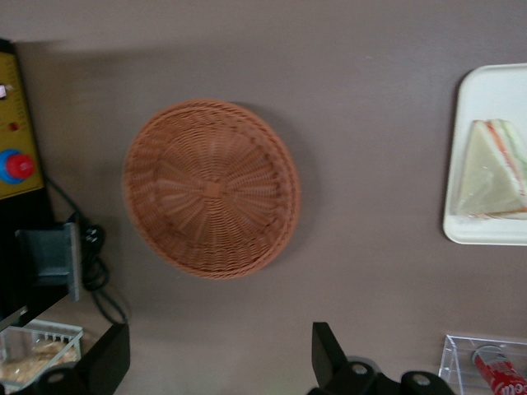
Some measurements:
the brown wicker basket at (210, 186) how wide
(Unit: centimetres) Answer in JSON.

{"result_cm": 28.7}

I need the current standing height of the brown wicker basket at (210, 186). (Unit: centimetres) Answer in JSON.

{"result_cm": 5.8}

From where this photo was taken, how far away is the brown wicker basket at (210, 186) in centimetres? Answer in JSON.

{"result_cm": 54.4}

